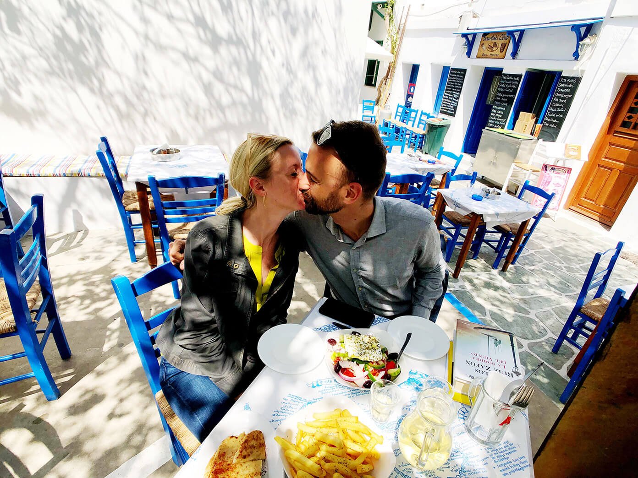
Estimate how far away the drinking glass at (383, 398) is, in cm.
112.9
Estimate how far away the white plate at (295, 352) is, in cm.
136.5
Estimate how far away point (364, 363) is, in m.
1.433
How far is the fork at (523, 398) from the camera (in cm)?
103.5
